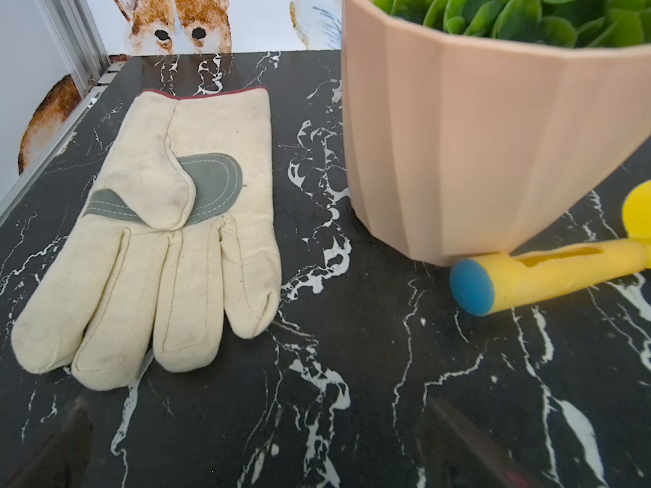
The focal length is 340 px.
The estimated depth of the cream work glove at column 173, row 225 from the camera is 19.8 cm.
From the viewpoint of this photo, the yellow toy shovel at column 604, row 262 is 19.6 cm away.
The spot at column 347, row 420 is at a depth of 15.8 cm.
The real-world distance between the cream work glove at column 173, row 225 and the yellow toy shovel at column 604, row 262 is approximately 22.8 cm.
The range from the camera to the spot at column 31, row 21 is 29.0 cm.
